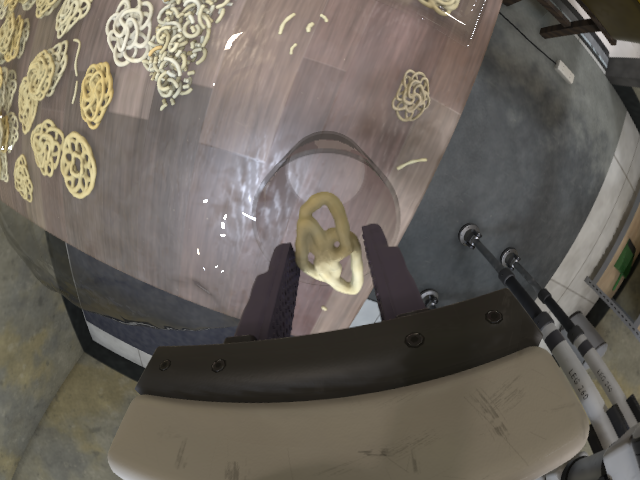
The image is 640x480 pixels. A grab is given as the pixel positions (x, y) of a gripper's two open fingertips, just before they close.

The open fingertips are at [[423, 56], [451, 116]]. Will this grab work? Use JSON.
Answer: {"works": false, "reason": "misses"}

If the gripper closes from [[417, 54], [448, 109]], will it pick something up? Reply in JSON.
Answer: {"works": false, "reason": "slips"}

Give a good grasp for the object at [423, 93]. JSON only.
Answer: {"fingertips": [[388, 84], [435, 109]]}

